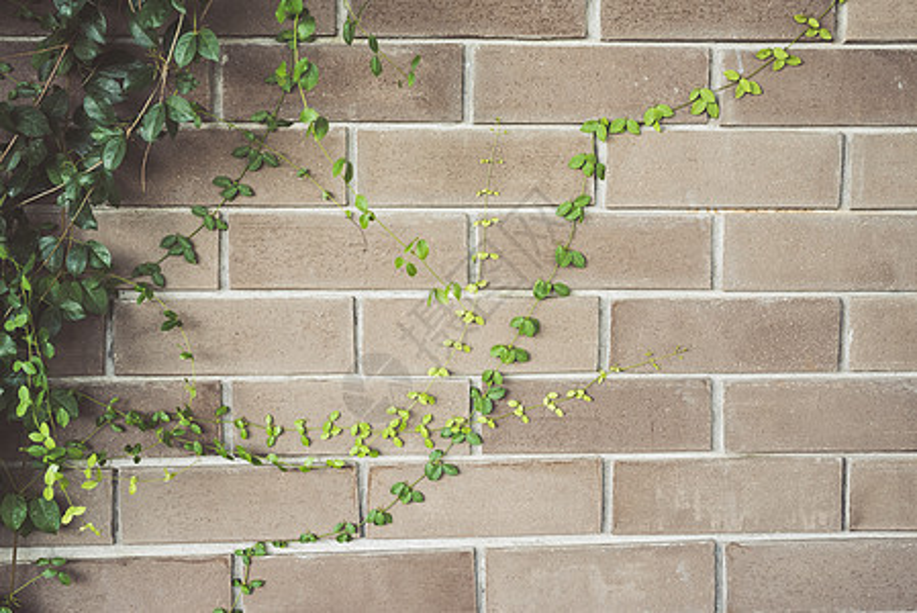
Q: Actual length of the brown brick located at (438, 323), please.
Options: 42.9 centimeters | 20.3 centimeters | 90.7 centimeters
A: 20.3 centimeters
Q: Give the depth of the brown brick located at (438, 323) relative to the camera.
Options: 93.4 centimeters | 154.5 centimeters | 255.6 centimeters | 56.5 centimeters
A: 93.4 centimeters
